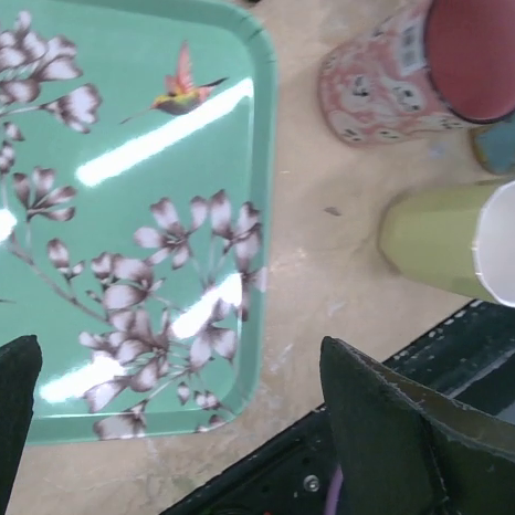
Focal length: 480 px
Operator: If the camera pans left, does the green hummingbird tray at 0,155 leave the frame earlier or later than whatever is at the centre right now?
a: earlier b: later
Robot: b
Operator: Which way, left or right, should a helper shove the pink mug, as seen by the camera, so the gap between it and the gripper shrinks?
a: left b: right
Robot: a
